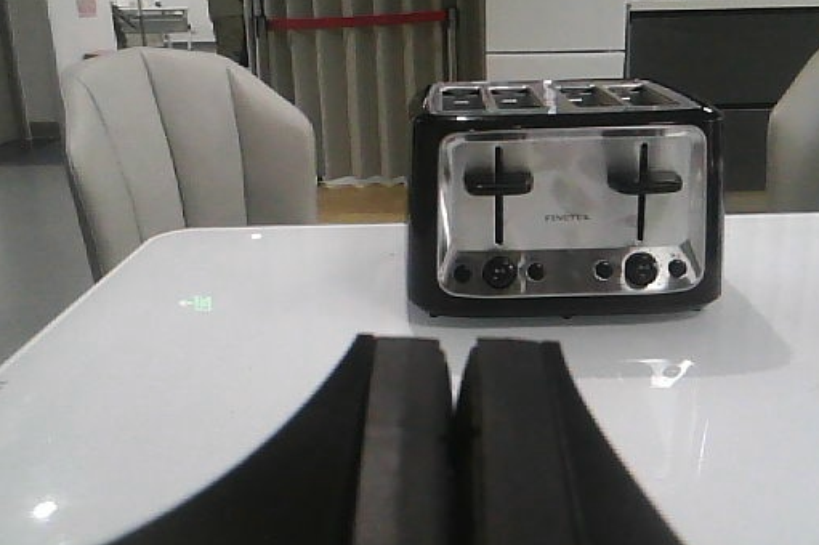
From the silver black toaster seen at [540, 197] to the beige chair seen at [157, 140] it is 1152 mm.
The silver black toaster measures 248 mm across.
